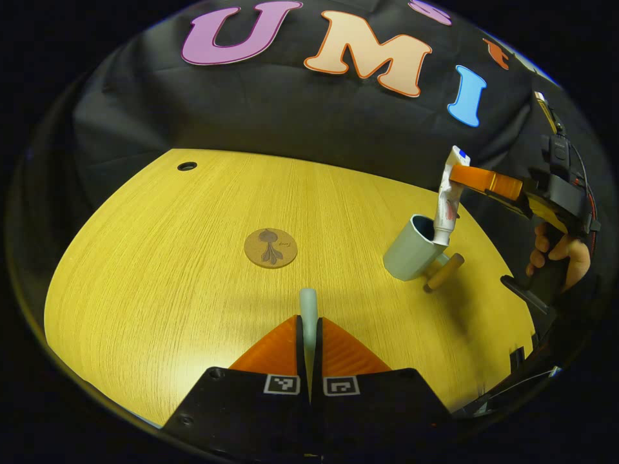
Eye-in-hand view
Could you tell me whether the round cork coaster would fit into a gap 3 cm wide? No
